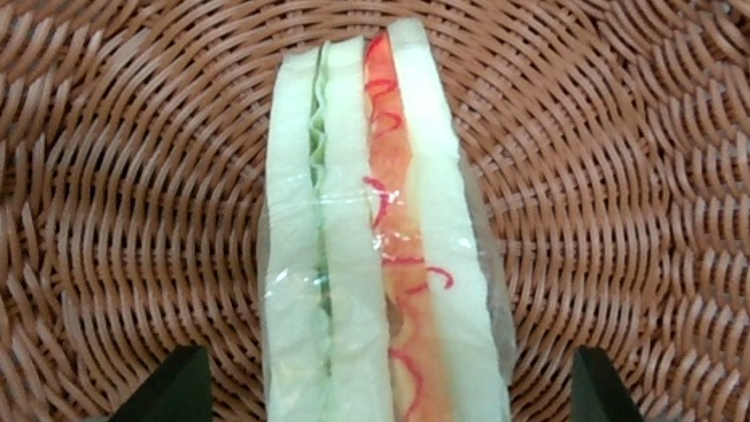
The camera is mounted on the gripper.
TCP vertical move in camera frame for the sandwich at 387,298: up
